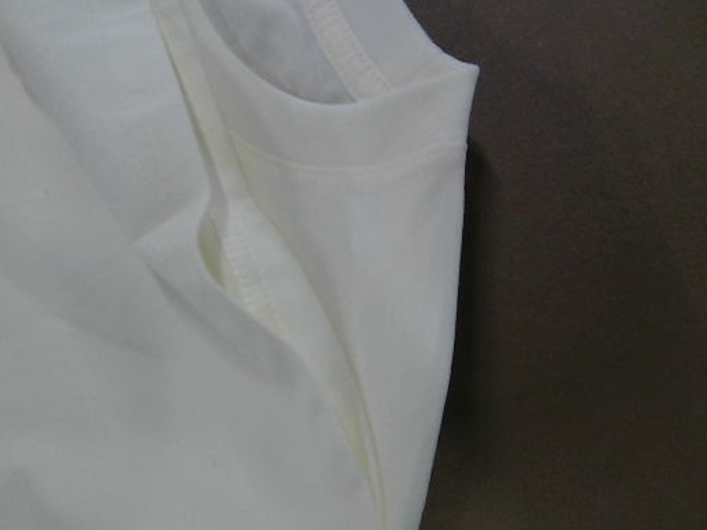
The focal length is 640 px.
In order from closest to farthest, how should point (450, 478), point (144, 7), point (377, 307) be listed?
1. point (377, 307)
2. point (450, 478)
3. point (144, 7)

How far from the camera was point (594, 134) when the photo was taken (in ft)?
0.63

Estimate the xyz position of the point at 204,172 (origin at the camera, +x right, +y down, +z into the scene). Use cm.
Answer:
(-5.0, -3.1, 21.4)

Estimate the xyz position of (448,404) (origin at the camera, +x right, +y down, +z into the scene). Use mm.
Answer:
(30, 44, 203)

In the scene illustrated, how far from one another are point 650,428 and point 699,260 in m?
0.05

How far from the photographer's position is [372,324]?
0.18 metres

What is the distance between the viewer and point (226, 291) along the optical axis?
0.20 meters

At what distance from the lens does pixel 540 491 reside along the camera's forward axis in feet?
0.64

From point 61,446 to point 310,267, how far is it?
0.424ft

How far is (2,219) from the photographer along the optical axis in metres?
0.25

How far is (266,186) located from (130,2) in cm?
9.2

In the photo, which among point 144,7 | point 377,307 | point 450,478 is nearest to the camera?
point 377,307

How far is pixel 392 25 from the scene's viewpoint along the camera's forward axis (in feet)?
0.68

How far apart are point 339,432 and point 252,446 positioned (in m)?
0.04

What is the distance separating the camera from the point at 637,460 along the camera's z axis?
188 millimetres

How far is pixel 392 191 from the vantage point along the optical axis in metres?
0.19

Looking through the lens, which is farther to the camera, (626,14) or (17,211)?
(17,211)

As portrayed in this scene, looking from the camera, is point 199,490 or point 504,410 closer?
point 504,410

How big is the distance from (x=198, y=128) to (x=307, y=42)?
0.153ft

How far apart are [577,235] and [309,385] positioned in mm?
91

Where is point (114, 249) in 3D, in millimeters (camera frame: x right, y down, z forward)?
(-89, -6, 235)

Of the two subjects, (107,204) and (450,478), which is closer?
(450,478)

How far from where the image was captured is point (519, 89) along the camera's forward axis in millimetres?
199
